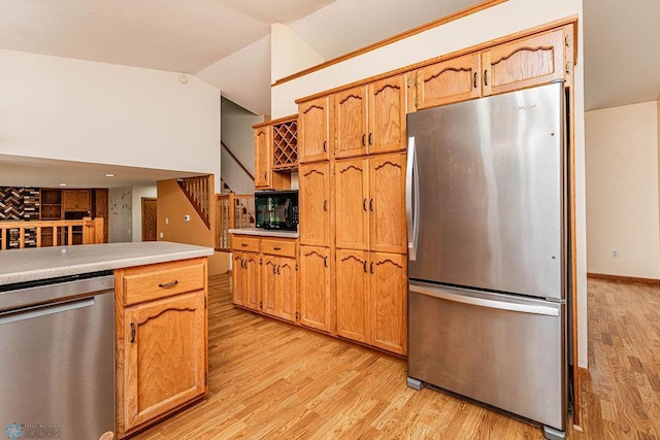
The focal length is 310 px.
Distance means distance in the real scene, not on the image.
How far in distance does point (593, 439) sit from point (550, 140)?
1512 millimetres

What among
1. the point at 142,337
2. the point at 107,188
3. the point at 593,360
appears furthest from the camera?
the point at 107,188

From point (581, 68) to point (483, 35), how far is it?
0.70m

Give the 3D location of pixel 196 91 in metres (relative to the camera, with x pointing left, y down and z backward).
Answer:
(2.38, -2.30, -5.54)

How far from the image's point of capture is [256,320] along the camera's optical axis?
325cm

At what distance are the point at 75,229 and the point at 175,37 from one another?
6.45 meters

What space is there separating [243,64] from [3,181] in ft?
20.5

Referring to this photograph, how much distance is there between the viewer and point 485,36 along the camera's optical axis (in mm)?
2354

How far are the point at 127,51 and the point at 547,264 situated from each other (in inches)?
209

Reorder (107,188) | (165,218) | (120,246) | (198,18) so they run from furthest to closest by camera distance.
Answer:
1. (107,188)
2. (165,218)
3. (198,18)
4. (120,246)

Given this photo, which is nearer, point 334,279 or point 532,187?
point 532,187

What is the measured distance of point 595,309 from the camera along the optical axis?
3551 millimetres

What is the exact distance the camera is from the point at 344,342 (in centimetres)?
269

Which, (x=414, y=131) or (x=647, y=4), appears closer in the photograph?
(x=414, y=131)

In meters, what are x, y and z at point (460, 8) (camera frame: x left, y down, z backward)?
(-1.31, -2.12, -3.12)

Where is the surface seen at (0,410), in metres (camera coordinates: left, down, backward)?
(1.24, 0.72, -1.17)

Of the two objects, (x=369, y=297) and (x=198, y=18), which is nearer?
(x=369, y=297)

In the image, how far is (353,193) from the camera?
257cm

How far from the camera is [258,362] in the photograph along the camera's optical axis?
2379 millimetres

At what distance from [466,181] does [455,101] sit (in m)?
0.62

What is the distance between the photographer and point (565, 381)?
60.5 inches

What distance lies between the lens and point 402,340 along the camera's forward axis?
2295 millimetres

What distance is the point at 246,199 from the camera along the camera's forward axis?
5.68 metres
